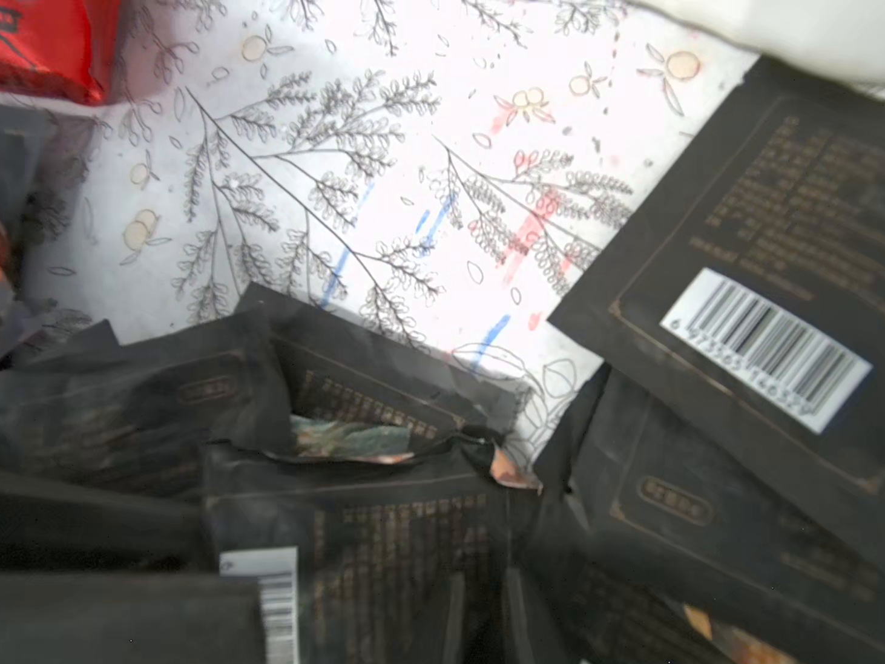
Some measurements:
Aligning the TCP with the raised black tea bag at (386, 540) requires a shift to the left.
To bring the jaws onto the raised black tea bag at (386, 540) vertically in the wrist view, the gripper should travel 0.4 inches up.
